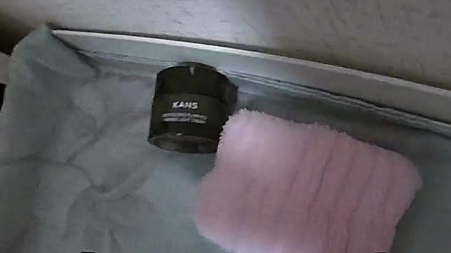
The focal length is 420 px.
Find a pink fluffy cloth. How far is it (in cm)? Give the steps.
Pixel: (297, 198)
Opposite edges: (214, 167), (393, 234)
Size in pixels = √((393 − 214)² + (234 − 167)²) = 191 px
Physical size ≈ 7.3 cm
Distance from the camera = focal length × physical size / size in pixels = 420 × 7.3 / 191 = 16.1 cm
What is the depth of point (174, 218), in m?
0.20
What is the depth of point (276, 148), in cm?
15.3
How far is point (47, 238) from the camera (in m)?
0.24
